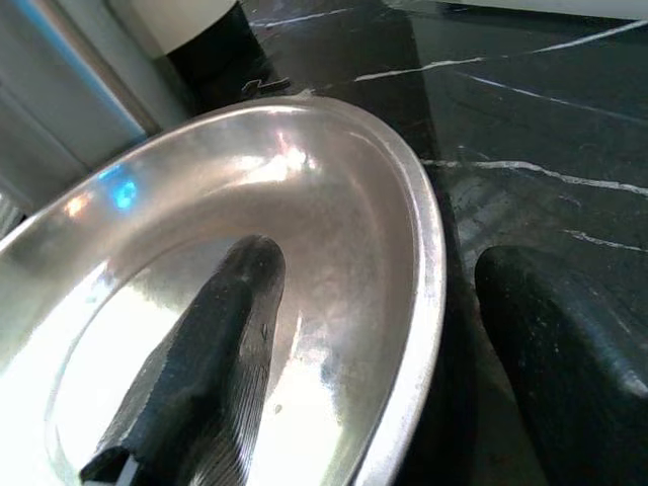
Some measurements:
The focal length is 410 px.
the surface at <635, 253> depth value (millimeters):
108
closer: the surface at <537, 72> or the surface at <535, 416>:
surface at <535, 416>
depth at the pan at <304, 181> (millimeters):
166
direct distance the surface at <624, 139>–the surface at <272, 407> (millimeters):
141
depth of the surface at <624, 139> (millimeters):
135
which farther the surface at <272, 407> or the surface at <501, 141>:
surface at <501, 141>
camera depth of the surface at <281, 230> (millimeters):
164
